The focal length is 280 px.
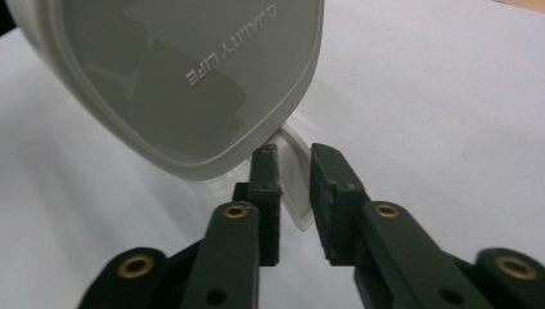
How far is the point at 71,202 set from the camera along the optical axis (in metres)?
0.239

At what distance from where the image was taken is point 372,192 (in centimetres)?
18.8

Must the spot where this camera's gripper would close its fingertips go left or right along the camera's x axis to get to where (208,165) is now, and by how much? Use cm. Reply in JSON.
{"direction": "left", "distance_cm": 2.8}

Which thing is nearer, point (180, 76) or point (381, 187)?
point (180, 76)

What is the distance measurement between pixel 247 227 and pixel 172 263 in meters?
0.018

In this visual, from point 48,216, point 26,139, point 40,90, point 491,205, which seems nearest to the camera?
point 491,205

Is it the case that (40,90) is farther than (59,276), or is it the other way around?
(40,90)

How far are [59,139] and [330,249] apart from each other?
314 millimetres

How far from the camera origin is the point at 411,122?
0.209 meters

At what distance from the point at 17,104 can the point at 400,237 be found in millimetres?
434

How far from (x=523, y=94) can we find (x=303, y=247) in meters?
0.193

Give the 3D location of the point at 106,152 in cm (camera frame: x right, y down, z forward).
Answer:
(-15.6, -0.1, 26.1)

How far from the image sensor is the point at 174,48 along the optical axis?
6.6cm

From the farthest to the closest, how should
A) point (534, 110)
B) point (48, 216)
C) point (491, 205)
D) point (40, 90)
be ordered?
1. point (40, 90)
2. point (48, 216)
3. point (534, 110)
4. point (491, 205)

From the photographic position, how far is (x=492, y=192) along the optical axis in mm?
171

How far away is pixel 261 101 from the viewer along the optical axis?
9.0 centimetres

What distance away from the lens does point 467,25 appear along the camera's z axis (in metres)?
0.247

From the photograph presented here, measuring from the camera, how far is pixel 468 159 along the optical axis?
18.6cm

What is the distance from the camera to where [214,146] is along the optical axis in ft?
0.279

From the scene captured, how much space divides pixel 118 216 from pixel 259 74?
0.639ft

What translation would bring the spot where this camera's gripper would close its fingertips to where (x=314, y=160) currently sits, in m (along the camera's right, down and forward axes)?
(0.006, -0.004, -0.017)

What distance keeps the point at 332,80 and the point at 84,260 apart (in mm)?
246

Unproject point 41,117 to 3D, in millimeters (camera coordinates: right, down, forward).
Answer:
(-257, -40, 309)

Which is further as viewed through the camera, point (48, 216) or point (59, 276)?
point (48, 216)

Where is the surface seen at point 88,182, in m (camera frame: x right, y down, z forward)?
(-0.164, 0.025, 0.247)

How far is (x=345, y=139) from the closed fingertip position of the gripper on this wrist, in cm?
11.3

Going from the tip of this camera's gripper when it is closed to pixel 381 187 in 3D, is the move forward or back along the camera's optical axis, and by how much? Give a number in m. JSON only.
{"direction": "forward", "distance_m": 0.077}
